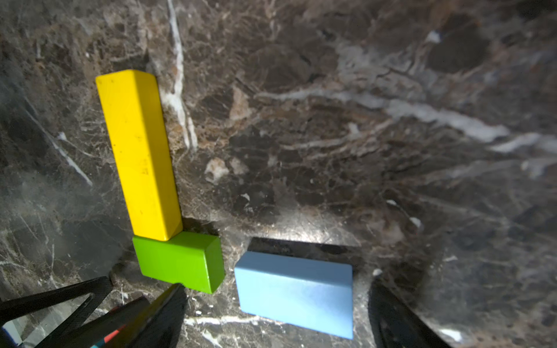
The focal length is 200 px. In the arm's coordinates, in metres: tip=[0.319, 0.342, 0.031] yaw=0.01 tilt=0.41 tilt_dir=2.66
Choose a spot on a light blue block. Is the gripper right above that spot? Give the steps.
Light blue block: pixel (292, 290)
Spot straight below the gripper: (278, 286)
Offset right in the image ≈ 0.007 m
Offset up in the image ≈ 0.000 m
Image right, in the arm's axes = (cos(yaw), sin(yaw)) = (cos(0.01), sin(0.01)) = (1.000, 0.010)
Image up, in the arm's axes = (-sin(yaw), cos(yaw)) = (-0.010, 1.000)
Move = offset right × image right + offset up × image up = 0.007 × (1.000, 0.010) + 0.000 × (-0.010, 1.000) = (0.007, 0.000) m
Target = tip + move = (0.319, 0.342) + (0.007, 0.000) = (0.326, 0.342) m
Length of the move = √(0.007² + 0.000²) = 0.007 m
Lined up (within 0.02 m)? 0.007 < 0.02, so yes
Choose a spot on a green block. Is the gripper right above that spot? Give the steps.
Green block: pixel (184, 260)
Spot straight below the gripper: (278, 286)
Offset right in the image ≈ -0.059 m
Offset up in the image ≈ 0.000 m
Image right, in the arm's axes = (cos(yaw), sin(yaw)) = (cos(0.01), sin(0.01)) = (1.000, 0.010)
Image up, in the arm's axes = (-sin(yaw), cos(yaw)) = (-0.010, 1.000)
Move = offset right × image right + offset up × image up = -0.059 × (1.000, 0.010) + 0.000 × (-0.010, 1.000) = (-0.059, -0.001) m
Target = tip + move = (0.319, 0.342) + (-0.059, -0.001) = (0.260, 0.341) m
Length of the move = √((-0.059)² + (-0.001)²) = 0.059 m
Lined up (within 0.02 m)? 0.059 ≥ 0.02, so no
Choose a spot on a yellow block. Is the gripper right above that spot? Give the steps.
Yellow block: pixel (128, 91)
Spot straight below the gripper: (278, 286)
Offset right in the image ≈ -0.080 m
Offset up in the image ≈ 0.087 m
Image right, in the arm's axes = (cos(yaw), sin(yaw)) = (cos(0.01), sin(0.01)) = (1.000, 0.010)
Image up, in the arm's axes = (-sin(yaw), cos(yaw)) = (-0.010, 1.000)
Move = offset right × image right + offset up × image up = -0.080 × (1.000, 0.010) + 0.087 × (-0.010, 1.000) = (-0.081, 0.086) m
Target = tip + move = (0.319, 0.342) + (-0.081, 0.086) = (0.238, 0.428) m
Length of the move = √((-0.081)² + 0.086²) = 0.118 m
Lined up (within 0.02 m)? 0.118 ≥ 0.02, so no
